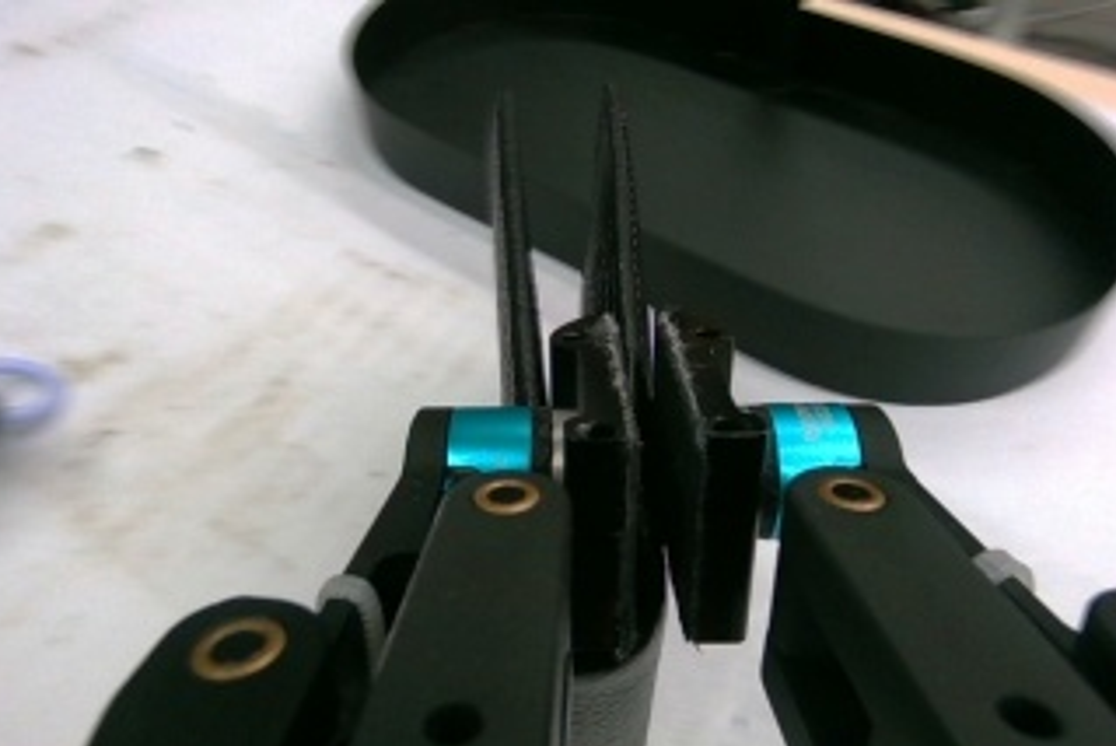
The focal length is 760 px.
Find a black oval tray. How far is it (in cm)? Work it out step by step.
Location: (890, 208)
Opposite edges: (353, 43), (1103, 294)
Size in pixels = √((1103 - 353)² + (294 - 43)²) = 791 px
Actual size ≈ 28.7 cm
Depth = focal length × actual size / size in pixels = 760 × 28.7 / 791 = 27.6 cm
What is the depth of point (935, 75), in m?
0.289
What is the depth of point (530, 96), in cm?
32.3
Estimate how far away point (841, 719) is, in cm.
7.4
